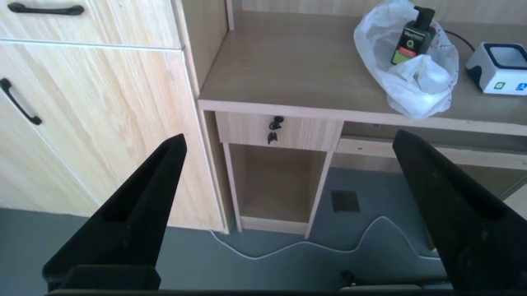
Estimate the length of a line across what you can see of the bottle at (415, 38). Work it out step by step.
Actual span ≈ 6.1 cm
Opposite edges: (402, 32), (429, 45)
Span in the image = √((429 − 402)² + (45 − 32)²) = 30 px
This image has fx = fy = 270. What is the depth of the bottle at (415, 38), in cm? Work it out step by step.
Distance from the camera = focal length × actual span / span in the image = 270 × 6.1 / 30 = 54.9 cm
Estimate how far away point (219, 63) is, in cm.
62.2
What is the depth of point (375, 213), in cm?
105.2
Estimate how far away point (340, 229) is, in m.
1.012
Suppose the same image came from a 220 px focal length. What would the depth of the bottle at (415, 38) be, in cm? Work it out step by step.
Distance from the camera = focal length × actual span / span in the image = 220 × 6.1 / 30 = 44.7 cm
